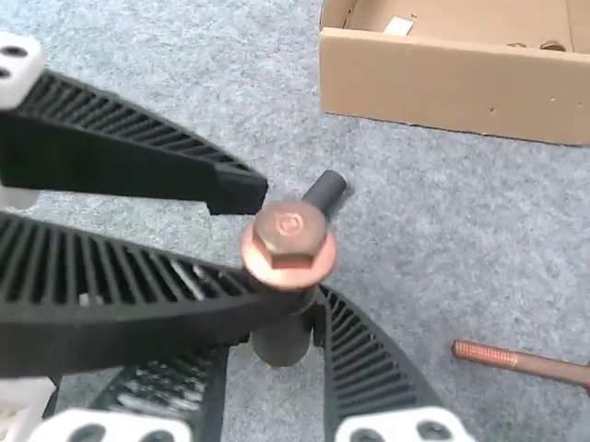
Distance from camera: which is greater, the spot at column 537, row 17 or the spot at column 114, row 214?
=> The spot at column 537, row 17.
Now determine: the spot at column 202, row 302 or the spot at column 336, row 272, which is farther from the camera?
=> The spot at column 336, row 272.
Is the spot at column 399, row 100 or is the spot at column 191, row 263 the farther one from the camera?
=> The spot at column 399, row 100.
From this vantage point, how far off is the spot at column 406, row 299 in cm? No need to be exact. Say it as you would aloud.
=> Twenty-four centimetres.
